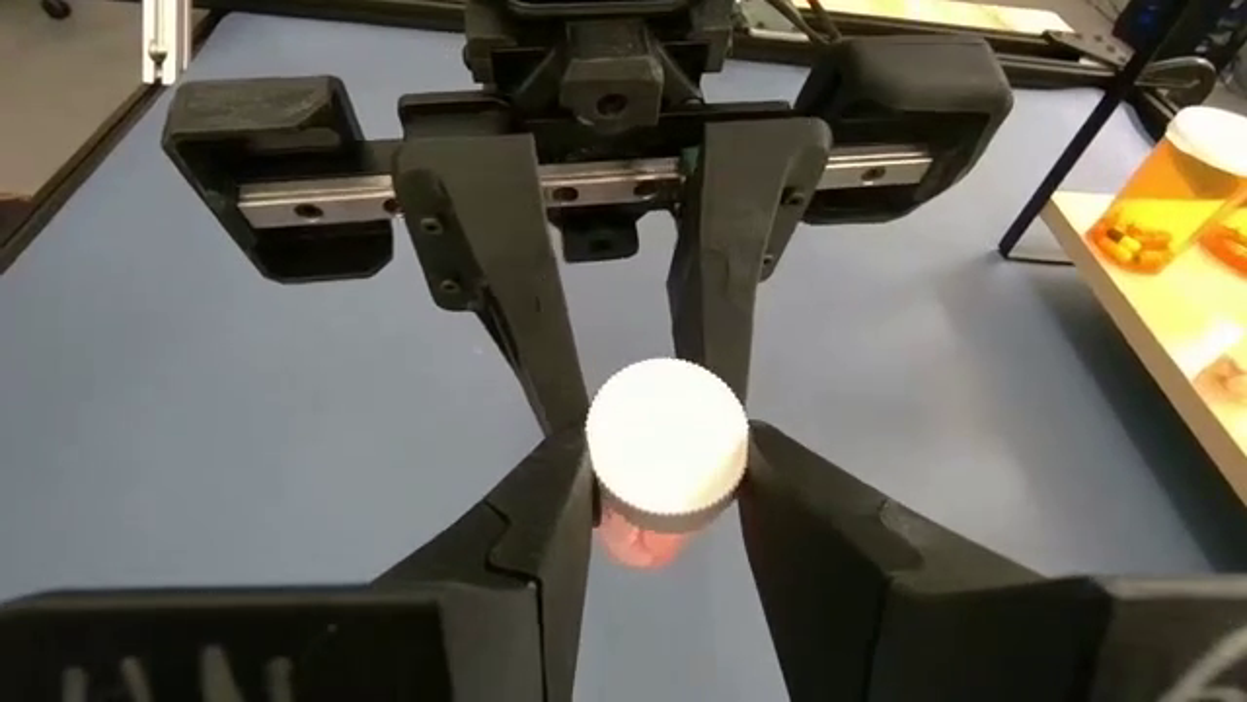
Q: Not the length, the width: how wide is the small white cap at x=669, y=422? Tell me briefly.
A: I'd estimate 0.9 in.
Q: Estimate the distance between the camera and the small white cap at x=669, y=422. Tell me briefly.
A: Roughly 3.8 in.
